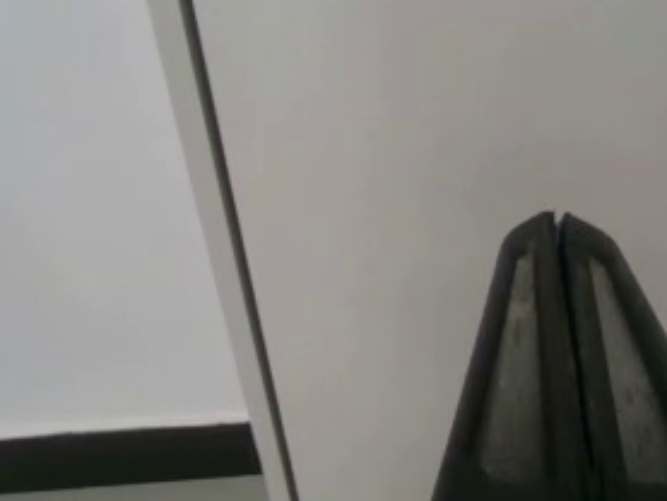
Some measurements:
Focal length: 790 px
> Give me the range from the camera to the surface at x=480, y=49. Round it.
22 cm
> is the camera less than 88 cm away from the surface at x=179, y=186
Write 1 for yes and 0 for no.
1
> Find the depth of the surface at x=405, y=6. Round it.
21 cm
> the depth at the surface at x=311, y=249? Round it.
26 cm
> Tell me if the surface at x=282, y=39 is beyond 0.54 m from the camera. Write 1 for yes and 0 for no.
0
